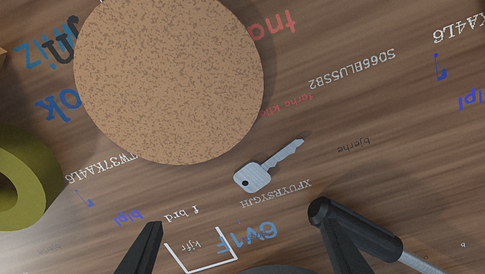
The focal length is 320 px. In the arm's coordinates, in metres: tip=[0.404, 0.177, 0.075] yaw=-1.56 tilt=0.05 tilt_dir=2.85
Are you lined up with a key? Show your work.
Key: pixel (260, 170)
Going straight down, the gripper lands at: (242, 140)
Offset right in the image ≈ 0.011 m
Offset up in the image ≈ -0.019 m
Image right, in the arm's axes = (cos(yaw), sin(yaw)) = (cos(-1.56), sin(-1.56)) = (0.011, -1.000)
Image up, in the arm's axes = (-sin(yaw), cos(yaw)) = (1.000, 0.011)
Move = offset right * image right + offset up * image up = 0.011 * (0.011, -1.000) + (-0.019) * (1.000, 0.011) = (-0.019, -0.011) m
New position = tip + move = (0.404, 0.177) + (-0.019, -0.011) = (0.385, 0.166) m
Length of the move = sqrt((-0.019)^2 + (-0.011)^2) = 0.022 m
Lined up (within 0.02 m)? 0.022 >= 0.02, so no
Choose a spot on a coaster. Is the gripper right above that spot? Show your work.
Coaster: pixel (169, 77)
Going straight down, the gripper lands at: (242, 140)
Offset right in the image ≈ -0.035 m
Offset up in the image ≈ 0.037 m
Image right, in the arm's axes = (cos(yaw), sin(yaw)) = (cos(-1.56), sin(-1.56)) = (0.011, -1.000)
Image up, in the arm's axes = (-sin(yaw), cos(yaw)) = (1.000, 0.011)
Move = offset right * image right + offset up * image up = -0.035 * (0.011, -1.000) + 0.037 * (1.000, 0.011) = (0.037, 0.035) m
New position = tip + move = (0.404, 0.177) + (0.037, 0.035) = (0.441, 0.212) m
Length of the move = sqrt(0.037^2 + 0.035^2) = 0.051 m
Lined up (within 0.02 m)? 0.051 >= 0.02, so no
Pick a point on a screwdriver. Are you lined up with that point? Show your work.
Screwdriver: pixel (369, 235)
Going straight down, the gripper lands at: (242, 140)
Offset right in the image ≈ 0.074 m
Offset up in the image ≈ -0.055 m
Image right, in the arm's axes = (cos(yaw), sin(yaw)) = (cos(-1.56), sin(-1.56)) = (0.011, -1.000)
Image up, in the arm's axes = (-sin(yaw), cos(yaw)) = (1.000, 0.011)
Move = offset right * image right + offset up * image up = 0.074 * (0.011, -1.000) + (-0.055) * (1.000, 0.011) = (-0.054, -0.075) m
New position = tip + move = (0.404, 0.177) + (-0.054, -0.075) = (0.350, 0.102) m
Length of the move = sqrt((-0.054)^2 + (-0.075)^2) = 0.092 m
Lined up (within 0.02 m)? 0.092 >= 0.02, so no
